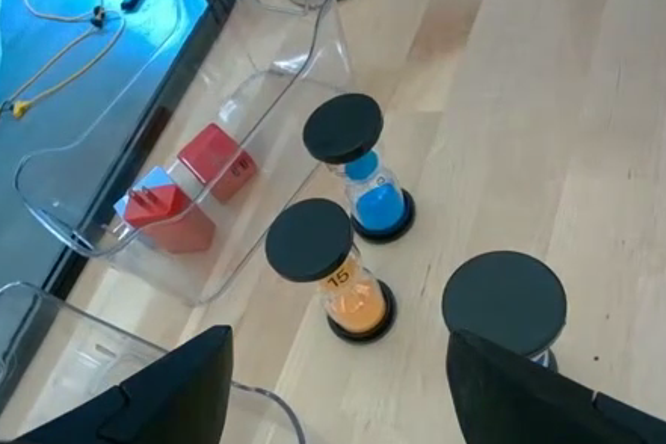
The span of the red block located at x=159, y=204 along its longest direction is seven centimetres.
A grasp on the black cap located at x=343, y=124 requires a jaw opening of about five centimetres.
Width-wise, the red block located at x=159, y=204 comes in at four centimetres.
